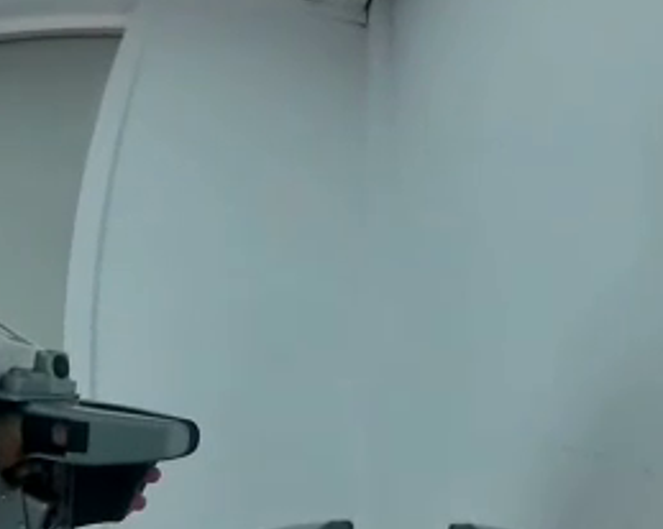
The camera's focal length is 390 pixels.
What is the depth value of the surface at (636, 287)? Answer in m. Digits only. Answer: 0.42
What is the depth value of the surface at (377, 241)? Answer in m. Digits only. Answer: 1.33
What is the depth value of the surface at (323, 251)? Answer in m. Digits only. Answer: 1.37
What is the depth value of the surface at (403, 167)? Answer in m. Digits only. Answer: 1.23
What is the depth value of the surface at (615, 154)? Answer in m. Digits only. Answer: 0.48
What is the depth value of the surface at (428, 443)? Answer in m. Digits only. Answer: 0.87
